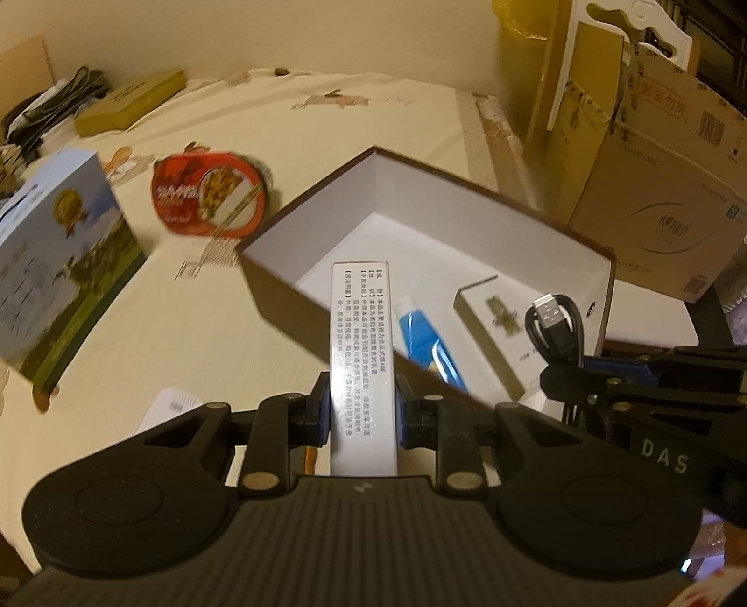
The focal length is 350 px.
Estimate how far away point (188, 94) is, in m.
0.91
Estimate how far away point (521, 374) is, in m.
0.33
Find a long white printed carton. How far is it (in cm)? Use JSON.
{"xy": [362, 336], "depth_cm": 14.3}
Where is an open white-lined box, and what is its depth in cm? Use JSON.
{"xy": [299, 233], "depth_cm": 40.5}
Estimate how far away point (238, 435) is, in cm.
9.2
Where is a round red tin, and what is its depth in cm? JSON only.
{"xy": [210, 191], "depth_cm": 46.3}
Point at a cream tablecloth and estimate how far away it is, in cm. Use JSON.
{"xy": [196, 307], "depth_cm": 42.7}
